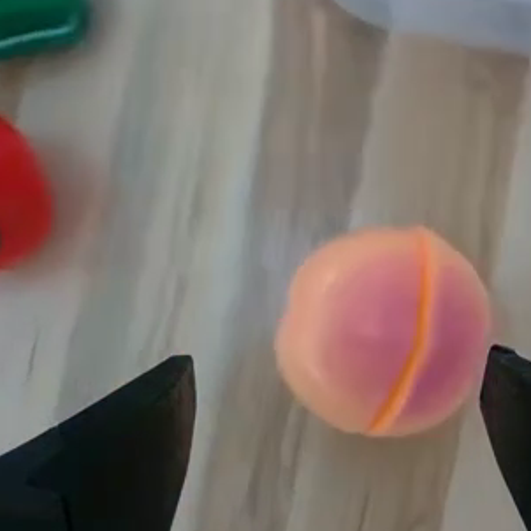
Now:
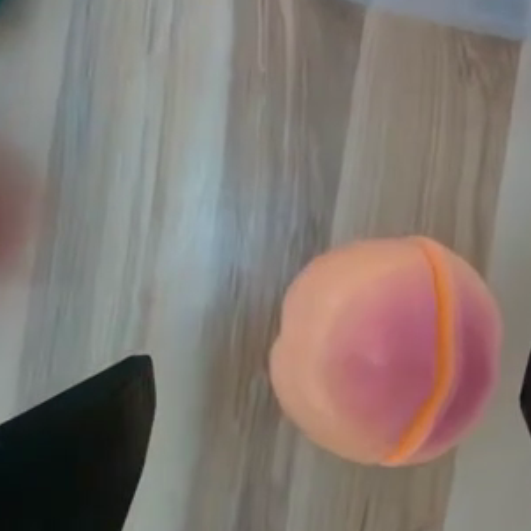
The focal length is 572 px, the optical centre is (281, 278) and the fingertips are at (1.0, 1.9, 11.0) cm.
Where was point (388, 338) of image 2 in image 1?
[375, 314]
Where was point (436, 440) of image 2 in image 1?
[415, 411]
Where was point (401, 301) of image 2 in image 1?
[388, 279]
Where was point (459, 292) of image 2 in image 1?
[442, 273]
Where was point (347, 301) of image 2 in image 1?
[343, 277]
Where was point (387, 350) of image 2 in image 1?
[374, 325]
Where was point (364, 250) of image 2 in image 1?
[363, 236]
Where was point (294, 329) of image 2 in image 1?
[297, 306]
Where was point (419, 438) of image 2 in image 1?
[397, 407]
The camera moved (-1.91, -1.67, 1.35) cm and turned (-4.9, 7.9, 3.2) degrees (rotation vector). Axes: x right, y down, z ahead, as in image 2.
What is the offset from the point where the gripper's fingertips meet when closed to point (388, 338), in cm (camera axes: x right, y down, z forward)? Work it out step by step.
In image 1: (375, 314)
Lens distortion: small
Without the rotation = (375, 314) rotated by (4.9, -7.9, -3.2) degrees = (296, 262)
Disparity in x = 296 − 388 = -92 px
Pixels from centre = 296 − 281 = 15 px
Depth = (focal length × move right − pixels from centre × move ahead) ÷ disparity = (572 × (-1.91) − 15 × 1.35) ÷ (-92) = (-1092.52 − 20.25) ÷ (-92) = -1112.77 ÷ (-92) = 12.1 cm
Right of the camera = (x − centre x) × depth ÷ focal length = (388 − 281) × 12.1 ÷ 572 = 2.3 cm
Down from the camera = (y − centre y) × depth ÷ focal length = (338 − 278) × 12.1 ÷ 572 = 1.3 cm
Offset = (right, down, depth) − fingertips = (2.3, 1.3, 12.1) − (1.0, 1.9, 11.0) = (1.3, -0.6, 1.1) cm
If I closed now, would that point be between the fingertips? maybe
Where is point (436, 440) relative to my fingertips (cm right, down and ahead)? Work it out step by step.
In image 1: (415, 411)
Lens distortion: small
Without the rotation = (415, 411) rotated by (4.9, -7.9, -3.2) degrees = (338, 353)
Disparity in x = 338 − 436 = -98 px
Pixels from centre = 338 − 281 = 57 px
Depth = (focal length × move right − pixels from centre × move ahead) ÷ disparity = (572 × (-1.91) − 57 × 1.35) ÷ (-98) = (-1092.52 − 76.95) ÷ (-98) = -1169.47 ÷ (-98) = 11.9 cm
Right of the camera = (x − centre x) × depth ÷ focal length = (436 − 281) × 11.9 ÷ 572 = 3.2 cm
Down from the camera = (y − centre y) × depth ÷ focal length = (440 − 278) × 11.9 ÷ 572 = 3.4 cm
Offset = (right, down, depth) − fingertips = (3.2, 3.4, 11.9) − (1.0, 1.9, 11.0) = (2.2, 1.5, 0.9) cm
If I closed now, would that point be between the fingertips? maybe
